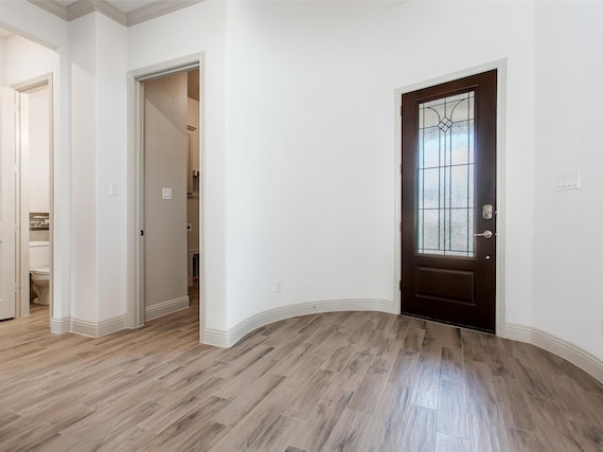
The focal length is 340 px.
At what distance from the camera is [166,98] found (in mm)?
3443

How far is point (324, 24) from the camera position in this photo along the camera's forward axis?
11.1 ft

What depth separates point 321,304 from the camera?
141 inches

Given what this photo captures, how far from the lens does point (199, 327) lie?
287 cm

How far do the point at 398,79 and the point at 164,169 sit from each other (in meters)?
2.55

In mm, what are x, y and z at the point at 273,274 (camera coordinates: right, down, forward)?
(-269, 474, 3277)

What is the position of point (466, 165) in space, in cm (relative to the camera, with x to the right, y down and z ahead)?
(149, -54, 305)

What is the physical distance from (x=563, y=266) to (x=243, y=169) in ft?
8.32

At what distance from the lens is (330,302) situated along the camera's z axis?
142 inches

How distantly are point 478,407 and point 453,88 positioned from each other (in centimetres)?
261

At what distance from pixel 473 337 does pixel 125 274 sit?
3.09 m

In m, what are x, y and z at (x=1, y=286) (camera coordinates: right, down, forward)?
(-2.90, 0.58, 3.22)

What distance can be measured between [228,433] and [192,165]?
4205 mm

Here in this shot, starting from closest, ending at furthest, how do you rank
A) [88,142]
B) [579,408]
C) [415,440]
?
[415,440]
[579,408]
[88,142]

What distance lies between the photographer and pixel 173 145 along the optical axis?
354 cm

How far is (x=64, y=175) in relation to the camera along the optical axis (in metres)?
2.96

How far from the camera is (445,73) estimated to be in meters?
3.13

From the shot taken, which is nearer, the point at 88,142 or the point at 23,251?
the point at 88,142

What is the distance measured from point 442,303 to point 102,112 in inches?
137

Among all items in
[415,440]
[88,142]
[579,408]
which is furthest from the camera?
[88,142]

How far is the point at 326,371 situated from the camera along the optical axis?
2.22 meters

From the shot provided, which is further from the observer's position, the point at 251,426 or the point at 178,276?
the point at 178,276

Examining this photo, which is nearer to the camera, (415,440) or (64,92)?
(415,440)
